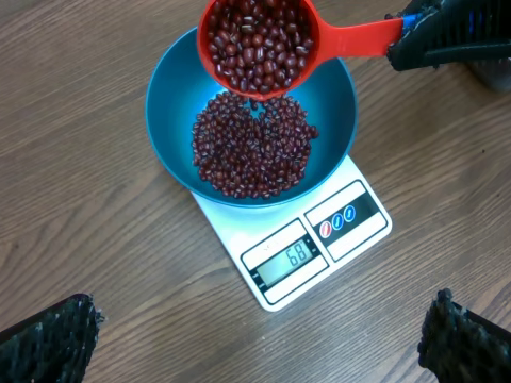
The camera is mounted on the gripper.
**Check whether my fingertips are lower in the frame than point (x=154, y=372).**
no

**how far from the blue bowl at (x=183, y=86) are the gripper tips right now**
around 26.2 centimeters

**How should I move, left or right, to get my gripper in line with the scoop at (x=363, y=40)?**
right

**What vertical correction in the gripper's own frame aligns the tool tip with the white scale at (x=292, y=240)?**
down: 11.4 centimeters

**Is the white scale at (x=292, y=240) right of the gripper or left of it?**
right

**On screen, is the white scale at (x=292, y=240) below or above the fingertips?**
above

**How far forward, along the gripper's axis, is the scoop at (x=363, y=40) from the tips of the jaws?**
around 12.6 centimeters

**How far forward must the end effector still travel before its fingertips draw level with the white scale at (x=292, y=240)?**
around 20.4 centimeters

